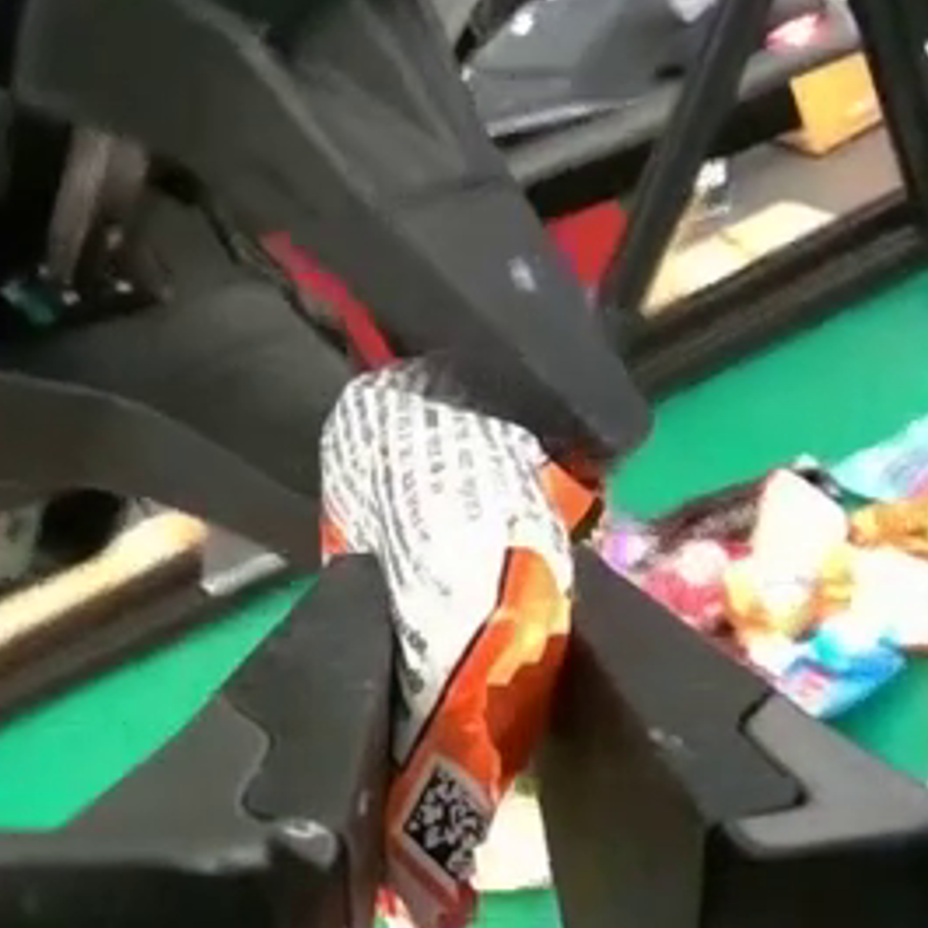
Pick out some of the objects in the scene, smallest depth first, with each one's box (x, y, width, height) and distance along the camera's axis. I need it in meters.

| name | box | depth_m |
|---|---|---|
| colorful snack bag | [742, 627, 161, 94] | 0.369 |
| colorful snack bag | [728, 473, 123, 164] | 0.401 |
| colorful snack bag | [637, 539, 98, 95] | 0.421 |

